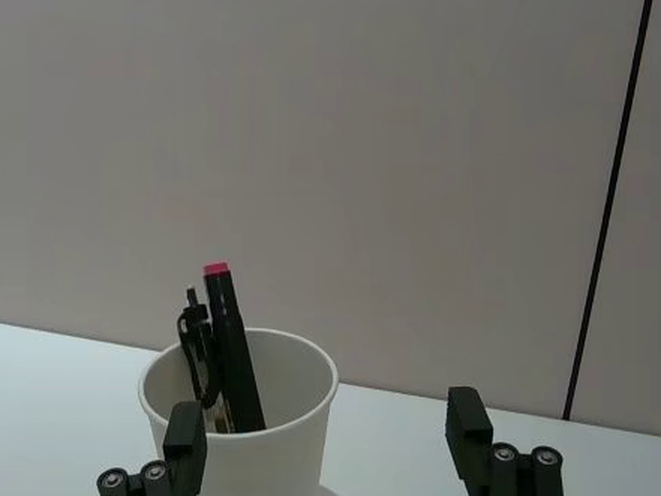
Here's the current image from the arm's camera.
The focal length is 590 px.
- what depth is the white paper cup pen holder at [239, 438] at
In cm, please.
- It's about 22.6 centimeters away.
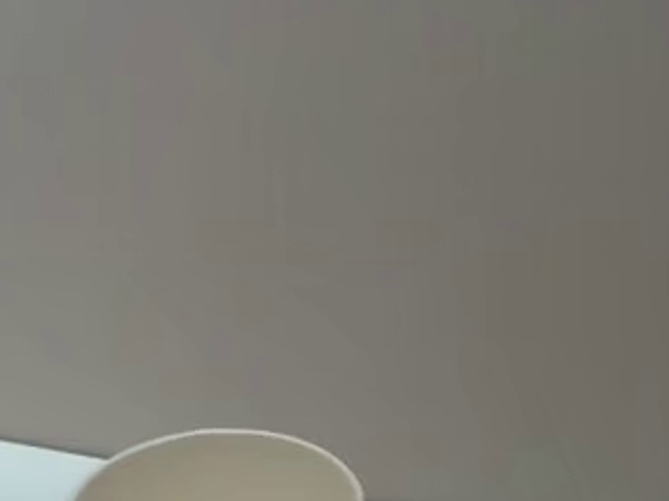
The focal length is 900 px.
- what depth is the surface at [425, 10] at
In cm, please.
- It's about 37.5 centimeters away.
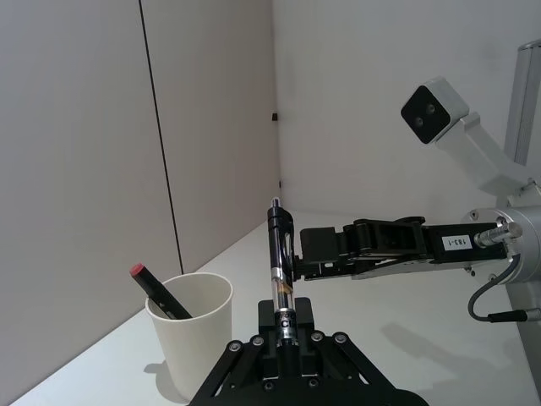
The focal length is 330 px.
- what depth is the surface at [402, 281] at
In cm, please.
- It's about 56.9 centimeters away.
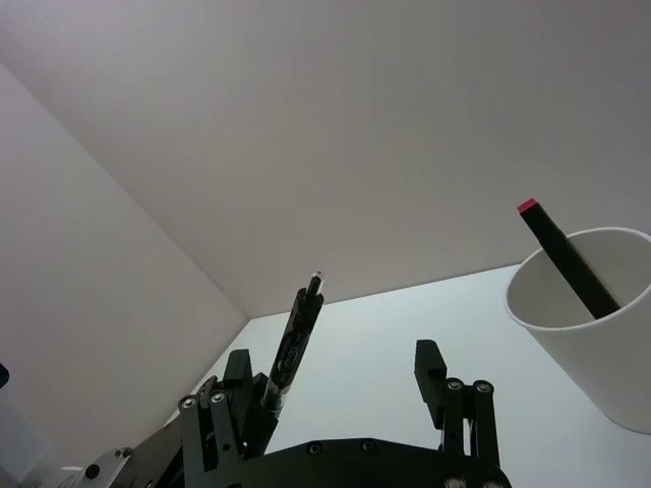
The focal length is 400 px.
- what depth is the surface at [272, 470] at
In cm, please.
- It's about 10.6 centimeters away.
